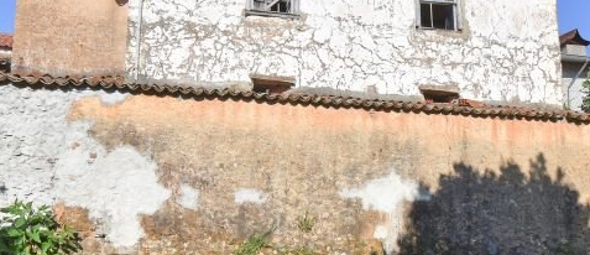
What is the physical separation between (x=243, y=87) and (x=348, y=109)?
3733 mm

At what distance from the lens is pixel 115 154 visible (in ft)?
26.9

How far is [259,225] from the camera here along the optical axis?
28.1 ft

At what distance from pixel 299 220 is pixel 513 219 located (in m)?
3.43

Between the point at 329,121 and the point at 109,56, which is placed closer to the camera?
the point at 329,121

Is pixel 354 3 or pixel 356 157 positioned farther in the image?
pixel 354 3

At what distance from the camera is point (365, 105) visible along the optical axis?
366 inches

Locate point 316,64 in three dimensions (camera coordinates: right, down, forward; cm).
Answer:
(43, -132, 1295)

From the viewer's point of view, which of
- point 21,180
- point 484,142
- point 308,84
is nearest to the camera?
point 21,180

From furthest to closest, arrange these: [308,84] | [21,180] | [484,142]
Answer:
1. [308,84]
2. [484,142]
3. [21,180]

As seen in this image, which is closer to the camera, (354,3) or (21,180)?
(21,180)

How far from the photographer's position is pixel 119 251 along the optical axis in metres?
7.98

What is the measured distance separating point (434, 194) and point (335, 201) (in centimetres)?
156

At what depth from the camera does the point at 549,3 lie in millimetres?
14451

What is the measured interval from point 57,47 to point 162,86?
5.52m

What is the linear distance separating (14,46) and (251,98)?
259 inches

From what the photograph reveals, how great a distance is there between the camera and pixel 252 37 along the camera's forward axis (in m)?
12.8

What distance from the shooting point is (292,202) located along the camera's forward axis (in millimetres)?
8751

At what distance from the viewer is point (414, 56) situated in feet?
44.1

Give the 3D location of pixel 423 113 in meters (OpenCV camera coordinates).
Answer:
(1.99, -0.22, 9.59)

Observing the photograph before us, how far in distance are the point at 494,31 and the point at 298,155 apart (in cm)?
723

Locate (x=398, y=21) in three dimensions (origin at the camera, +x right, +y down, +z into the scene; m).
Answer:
(2.27, -2.33, 13.55)

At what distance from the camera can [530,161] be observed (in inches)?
388
